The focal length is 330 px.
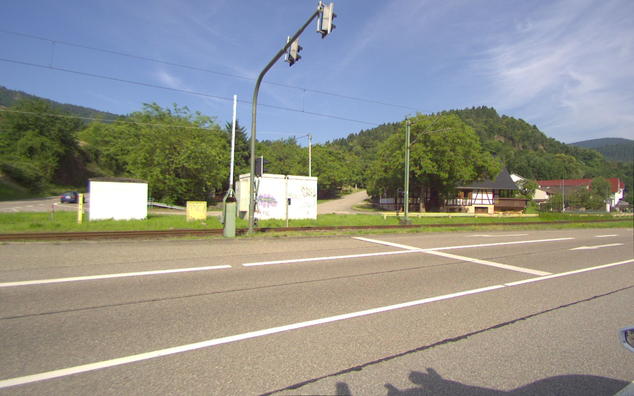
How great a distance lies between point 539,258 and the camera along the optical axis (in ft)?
28.0

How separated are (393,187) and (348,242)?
3490 centimetres

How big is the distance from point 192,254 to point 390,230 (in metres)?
9.19

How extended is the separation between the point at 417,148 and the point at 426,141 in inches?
55.4

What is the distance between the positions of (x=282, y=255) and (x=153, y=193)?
44473mm

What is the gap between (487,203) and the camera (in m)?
48.9

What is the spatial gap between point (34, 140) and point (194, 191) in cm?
3691

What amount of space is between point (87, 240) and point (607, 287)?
12512 mm

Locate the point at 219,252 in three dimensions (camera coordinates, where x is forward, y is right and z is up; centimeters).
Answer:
(837, -258, -129)

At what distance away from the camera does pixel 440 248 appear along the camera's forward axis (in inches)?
397

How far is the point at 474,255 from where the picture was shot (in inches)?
352

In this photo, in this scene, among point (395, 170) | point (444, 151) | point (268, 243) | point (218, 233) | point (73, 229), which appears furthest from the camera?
point (395, 170)

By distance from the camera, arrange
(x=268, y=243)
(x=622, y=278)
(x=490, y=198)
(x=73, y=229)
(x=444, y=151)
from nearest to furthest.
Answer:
(x=622, y=278)
(x=268, y=243)
(x=73, y=229)
(x=444, y=151)
(x=490, y=198)

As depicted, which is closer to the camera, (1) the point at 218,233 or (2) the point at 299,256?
(2) the point at 299,256

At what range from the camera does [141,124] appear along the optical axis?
1388 inches

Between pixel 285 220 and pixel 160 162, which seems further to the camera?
pixel 160 162

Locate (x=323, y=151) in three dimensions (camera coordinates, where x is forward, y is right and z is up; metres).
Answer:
(76.51, 0.89, 11.06)

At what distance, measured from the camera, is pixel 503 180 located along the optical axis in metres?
49.8

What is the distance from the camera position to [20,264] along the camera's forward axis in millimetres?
6434

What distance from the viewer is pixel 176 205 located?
128ft

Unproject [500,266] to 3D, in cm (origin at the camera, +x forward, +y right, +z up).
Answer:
(748, 417, -147)

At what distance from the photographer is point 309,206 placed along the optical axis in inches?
923

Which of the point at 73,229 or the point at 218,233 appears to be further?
the point at 73,229
